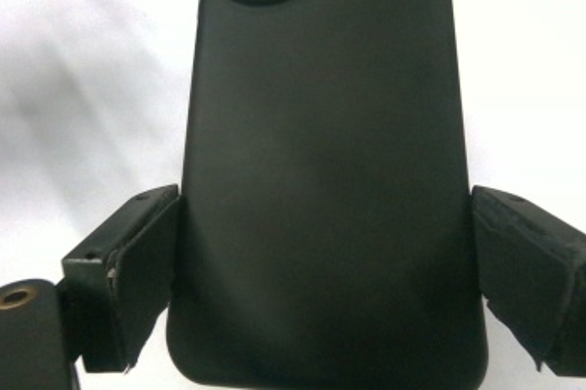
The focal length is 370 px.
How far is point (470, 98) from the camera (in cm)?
23.7
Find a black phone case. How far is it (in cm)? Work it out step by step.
Position in the image: (326, 301)
Edge pixels: (183, 188), (467, 188)
Apparent span = 467 - 183 = 284 px
Physical span ~ 6.8 cm
Distance from the camera = focal length * physical span / apparent span = 370 * 6.8 / 284 = 8.9 cm
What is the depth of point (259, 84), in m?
0.092
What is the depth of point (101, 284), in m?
0.063
